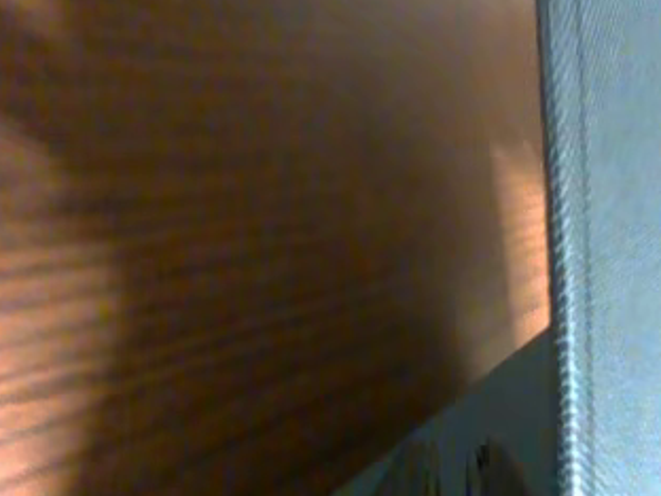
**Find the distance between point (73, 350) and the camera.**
6.0 inches.

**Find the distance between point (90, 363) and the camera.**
6.1 inches.

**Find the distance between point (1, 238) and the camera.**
5.6 inches.

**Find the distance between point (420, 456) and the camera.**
3.4 inches.

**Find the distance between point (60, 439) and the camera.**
5.9 inches.

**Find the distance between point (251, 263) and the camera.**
7.4 inches.

